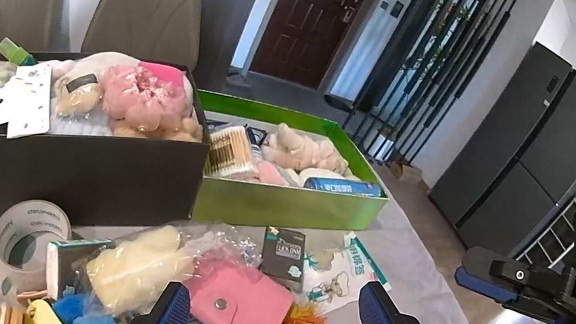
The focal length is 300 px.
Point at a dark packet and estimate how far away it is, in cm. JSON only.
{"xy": [284, 255], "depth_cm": 31.6}
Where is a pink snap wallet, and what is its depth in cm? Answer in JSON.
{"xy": [239, 306], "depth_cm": 24.3}
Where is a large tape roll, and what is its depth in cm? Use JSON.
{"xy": [32, 235], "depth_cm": 23.6}
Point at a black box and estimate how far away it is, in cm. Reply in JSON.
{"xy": [57, 176], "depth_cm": 21.7}
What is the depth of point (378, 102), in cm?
215.5
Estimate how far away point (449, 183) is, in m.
2.290
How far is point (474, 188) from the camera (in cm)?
206.3
